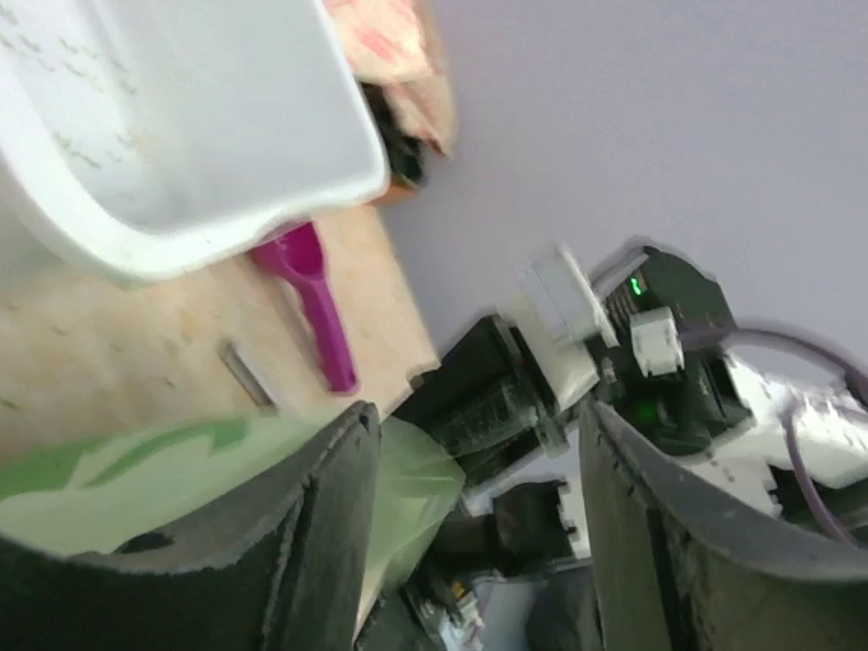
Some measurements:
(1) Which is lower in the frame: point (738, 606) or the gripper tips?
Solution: Point (738, 606).
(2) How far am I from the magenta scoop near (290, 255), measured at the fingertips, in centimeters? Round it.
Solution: 43 cm.
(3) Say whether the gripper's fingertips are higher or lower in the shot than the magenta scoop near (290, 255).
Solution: Lower.
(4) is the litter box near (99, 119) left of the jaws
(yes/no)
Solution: Yes.
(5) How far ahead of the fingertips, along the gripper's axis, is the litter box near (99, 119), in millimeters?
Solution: 288 mm.
